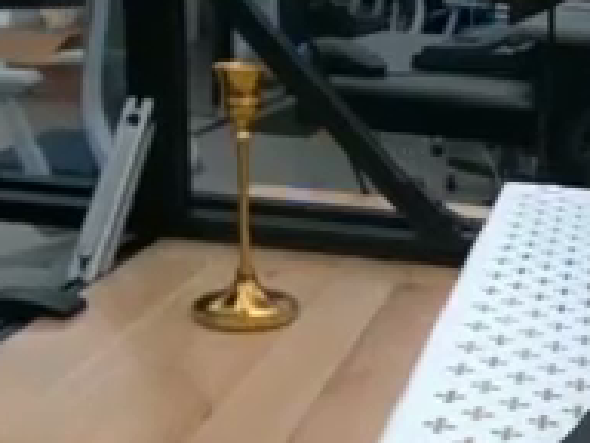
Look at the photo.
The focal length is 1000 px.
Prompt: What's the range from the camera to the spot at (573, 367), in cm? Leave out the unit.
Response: 26.3

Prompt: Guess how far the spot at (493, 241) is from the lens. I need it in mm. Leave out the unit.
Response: 377

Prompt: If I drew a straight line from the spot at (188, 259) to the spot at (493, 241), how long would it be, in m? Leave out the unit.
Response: 0.441

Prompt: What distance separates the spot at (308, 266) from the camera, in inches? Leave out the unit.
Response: 30.6

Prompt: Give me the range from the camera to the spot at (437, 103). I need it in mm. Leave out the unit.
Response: 1160

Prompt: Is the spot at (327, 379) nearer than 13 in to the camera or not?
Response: No

